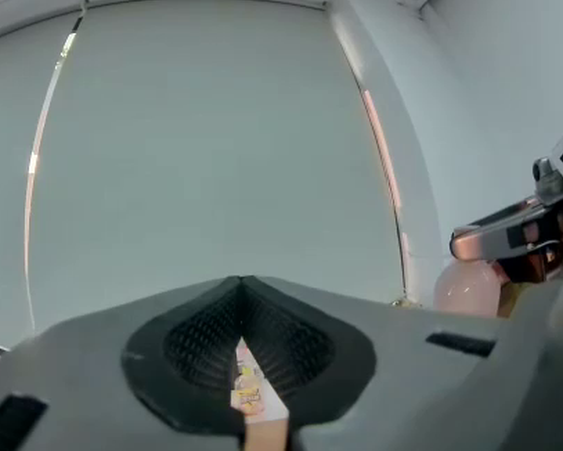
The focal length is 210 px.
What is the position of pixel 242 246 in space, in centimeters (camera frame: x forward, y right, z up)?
(81.8, -14.8, -8.6)

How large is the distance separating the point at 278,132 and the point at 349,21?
3.489 ft

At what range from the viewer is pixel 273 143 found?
34.85 inches

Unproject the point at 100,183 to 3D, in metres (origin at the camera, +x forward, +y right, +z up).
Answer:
(0.634, -0.722, 0.136)

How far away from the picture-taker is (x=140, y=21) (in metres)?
0.663

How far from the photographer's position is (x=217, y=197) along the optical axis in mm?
794

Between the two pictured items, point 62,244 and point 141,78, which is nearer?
point 62,244

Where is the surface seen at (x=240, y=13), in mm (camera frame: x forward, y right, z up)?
(879, -196, 1330)

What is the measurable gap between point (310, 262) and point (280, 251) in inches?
5.61

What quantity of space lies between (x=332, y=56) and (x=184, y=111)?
1.020 meters

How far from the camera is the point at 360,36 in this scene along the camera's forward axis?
3.254 ft

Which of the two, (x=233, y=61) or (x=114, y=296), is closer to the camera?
(x=114, y=296)

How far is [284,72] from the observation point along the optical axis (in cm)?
93.6

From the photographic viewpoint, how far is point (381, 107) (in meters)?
1.058

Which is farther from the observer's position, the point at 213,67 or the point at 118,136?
the point at 213,67

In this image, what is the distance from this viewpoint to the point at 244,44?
0.872 meters

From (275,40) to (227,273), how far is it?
1.291 m

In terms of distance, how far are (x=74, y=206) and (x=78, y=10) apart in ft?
4.813

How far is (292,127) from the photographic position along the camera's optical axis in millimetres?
924

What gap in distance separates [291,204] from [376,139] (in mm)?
670

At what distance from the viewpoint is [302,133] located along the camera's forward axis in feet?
3.080
